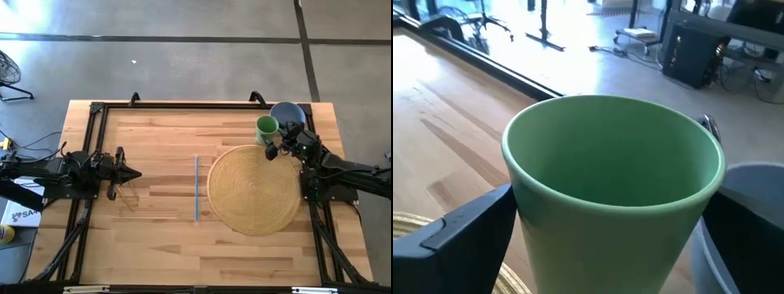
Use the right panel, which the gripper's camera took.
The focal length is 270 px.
gripper advance needed to reach the blue bowl @ (x=780, y=184): 0.079 meters.
left or right from the gripper to the blue bowl @ (x=780, y=184): Right.
